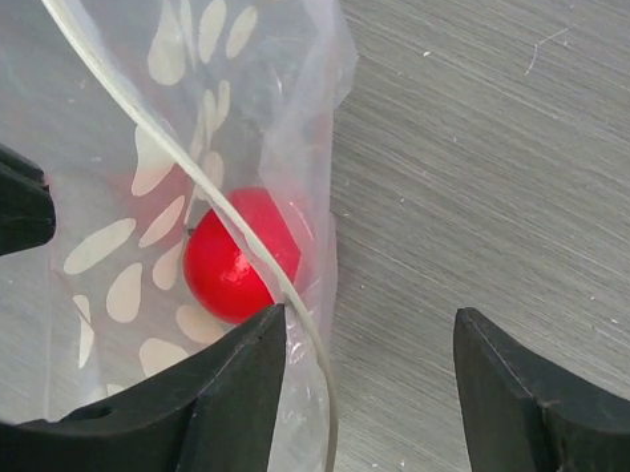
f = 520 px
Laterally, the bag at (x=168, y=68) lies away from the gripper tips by 15.9 centimeters to the left.
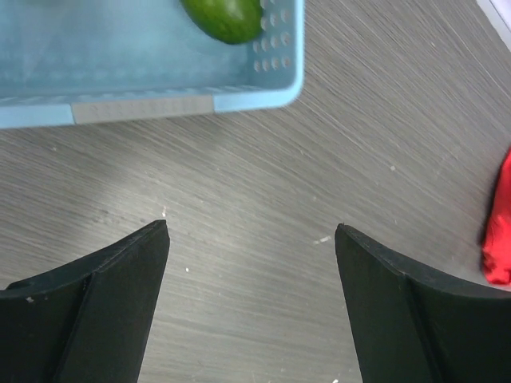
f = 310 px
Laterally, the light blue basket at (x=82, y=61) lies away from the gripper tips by 12.8 centimeters to the left.
